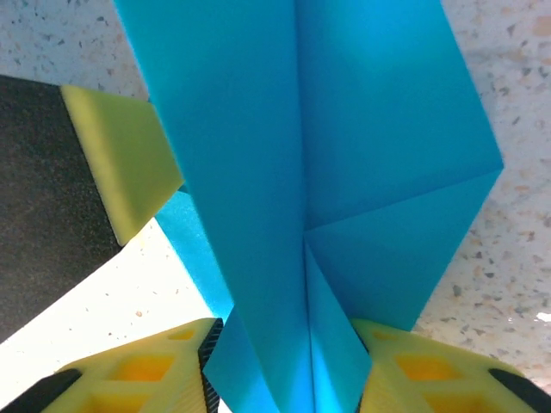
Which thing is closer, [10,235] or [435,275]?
[10,235]

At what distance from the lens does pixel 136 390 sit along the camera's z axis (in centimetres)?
5.7

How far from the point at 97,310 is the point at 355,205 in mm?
124

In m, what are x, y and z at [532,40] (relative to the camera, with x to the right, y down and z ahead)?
(0.054, -0.036, 0.071)

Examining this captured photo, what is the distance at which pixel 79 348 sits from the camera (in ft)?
0.52

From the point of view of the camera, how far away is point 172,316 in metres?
0.13

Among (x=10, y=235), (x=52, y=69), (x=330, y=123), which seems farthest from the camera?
(x=52, y=69)

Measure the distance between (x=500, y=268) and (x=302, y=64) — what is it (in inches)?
2.80

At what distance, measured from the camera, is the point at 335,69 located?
8.2cm

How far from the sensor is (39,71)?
0.13 metres

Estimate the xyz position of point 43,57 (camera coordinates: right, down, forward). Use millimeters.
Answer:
(-87, -57, 124)

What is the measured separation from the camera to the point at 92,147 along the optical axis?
69 mm

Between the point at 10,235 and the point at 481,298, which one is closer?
the point at 10,235

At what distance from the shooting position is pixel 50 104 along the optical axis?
64 millimetres

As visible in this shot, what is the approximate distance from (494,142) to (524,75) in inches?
0.59

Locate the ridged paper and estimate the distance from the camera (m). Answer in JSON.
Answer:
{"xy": [344, 129], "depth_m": 0.085}

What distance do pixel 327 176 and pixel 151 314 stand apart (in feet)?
0.31

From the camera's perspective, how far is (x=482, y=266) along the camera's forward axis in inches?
3.36
